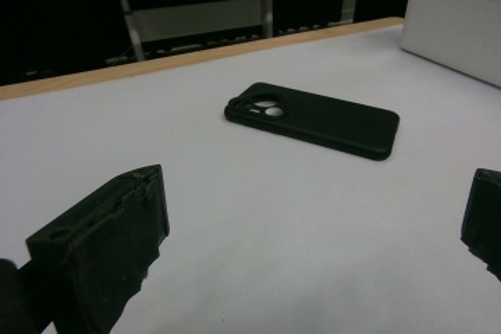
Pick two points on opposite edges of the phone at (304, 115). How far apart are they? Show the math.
Actual size ≈ 16.1 cm
Opposite edges: (234, 98), (394, 138)
Size in pixels = √((394 − 234)² + (138 − 98)²) = 165 px
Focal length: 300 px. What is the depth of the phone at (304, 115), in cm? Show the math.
Depth = focal length × actual size ÷ size in pixels = 300 × 16.1 ÷ 165 = 29.3 cm
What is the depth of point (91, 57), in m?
1.462
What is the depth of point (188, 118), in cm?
30.0
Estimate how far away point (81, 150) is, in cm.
25.7
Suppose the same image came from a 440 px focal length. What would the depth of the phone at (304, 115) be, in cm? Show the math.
Depth = focal length × actual size ÷ size in pixels = 440 × 16.1 ÷ 165 = 42.9 cm
